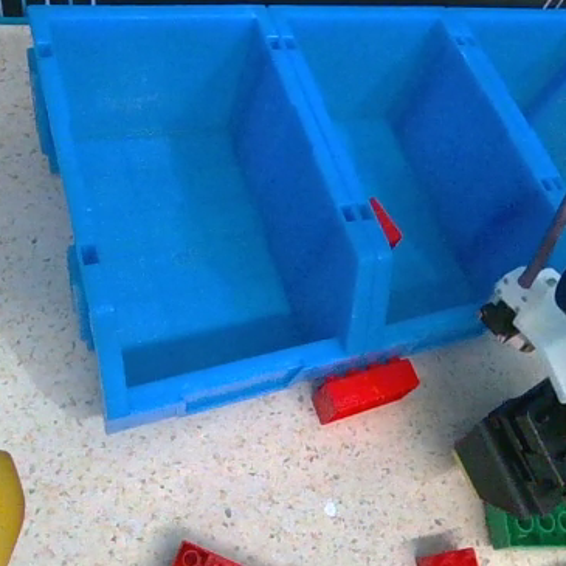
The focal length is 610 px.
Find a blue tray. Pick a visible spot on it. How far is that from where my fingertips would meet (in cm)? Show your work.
Where the fingertips would meet: pixel (316, 486), depth ≈ 9.3 cm
Blue tray: pixel (220, 141), depth ≈ 48.3 cm
Forward = object depth - fingertip depth = 48.3 - 9.3 = 39.0 cm
Right of the fingertips ≈ -7.1 cm
Down from the fingertips ≈ -13.2 cm
Total distance = √(forward² + right² + down²) = √(39.0² + (-7.1)² + (-13.2)²) = 41.8 cm
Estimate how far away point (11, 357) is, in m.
0.361
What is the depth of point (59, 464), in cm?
34.1
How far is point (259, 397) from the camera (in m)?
0.393
